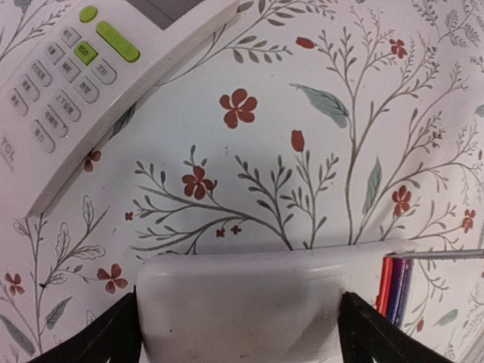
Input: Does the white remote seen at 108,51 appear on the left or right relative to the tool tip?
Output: left
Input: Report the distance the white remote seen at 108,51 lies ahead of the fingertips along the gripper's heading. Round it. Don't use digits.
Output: three centimetres
